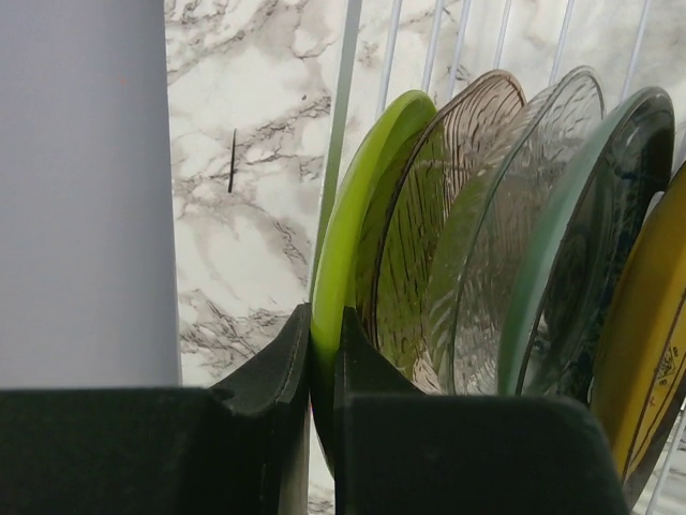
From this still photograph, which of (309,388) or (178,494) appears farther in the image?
(309,388)

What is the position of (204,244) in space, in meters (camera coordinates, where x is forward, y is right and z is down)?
(0.362, -0.122, -0.016)

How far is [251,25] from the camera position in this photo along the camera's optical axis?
1.025 ft

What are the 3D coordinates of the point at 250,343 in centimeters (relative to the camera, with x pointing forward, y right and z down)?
(35.1, -8.0, 6.8)

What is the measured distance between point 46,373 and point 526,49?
405mm

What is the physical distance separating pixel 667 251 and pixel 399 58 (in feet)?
0.679

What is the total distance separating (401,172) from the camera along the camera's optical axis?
0.491 ft

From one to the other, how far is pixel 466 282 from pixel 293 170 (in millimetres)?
213

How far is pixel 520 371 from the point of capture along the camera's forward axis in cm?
11.6

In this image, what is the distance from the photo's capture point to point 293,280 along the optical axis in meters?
0.322

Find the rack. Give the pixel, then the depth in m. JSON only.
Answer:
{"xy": [343, 97], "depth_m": 0.284}

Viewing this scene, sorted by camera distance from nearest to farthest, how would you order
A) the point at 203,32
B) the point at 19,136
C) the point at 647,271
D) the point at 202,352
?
the point at 647,271
the point at 19,136
the point at 203,32
the point at 202,352

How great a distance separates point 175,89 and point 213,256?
0.481 ft

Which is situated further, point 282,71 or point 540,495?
point 282,71

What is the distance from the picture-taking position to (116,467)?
3.0 centimetres

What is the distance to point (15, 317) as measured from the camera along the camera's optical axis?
30.5cm

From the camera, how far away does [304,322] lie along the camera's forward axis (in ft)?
0.400

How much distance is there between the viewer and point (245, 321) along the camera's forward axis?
35.0 cm
